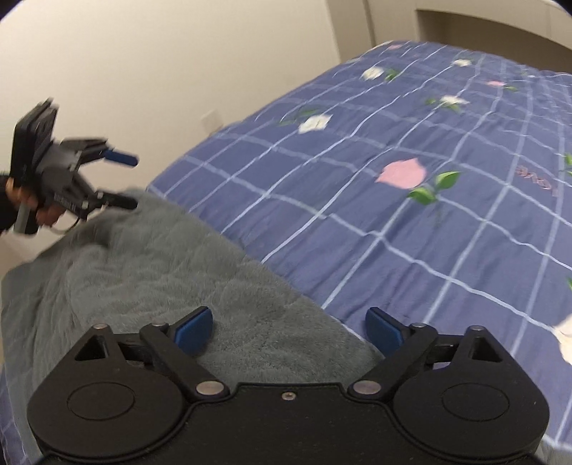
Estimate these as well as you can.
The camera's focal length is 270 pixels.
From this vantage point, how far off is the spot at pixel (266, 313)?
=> Approximately 16.5 cm.
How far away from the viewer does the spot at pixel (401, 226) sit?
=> Approximately 20.5 cm.
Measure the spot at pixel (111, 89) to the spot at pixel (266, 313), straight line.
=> Approximately 108.1 cm.
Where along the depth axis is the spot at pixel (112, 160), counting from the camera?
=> Approximately 31.3 cm.
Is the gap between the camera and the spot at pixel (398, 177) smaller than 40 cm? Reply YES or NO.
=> YES.
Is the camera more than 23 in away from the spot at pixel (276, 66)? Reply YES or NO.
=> YES.
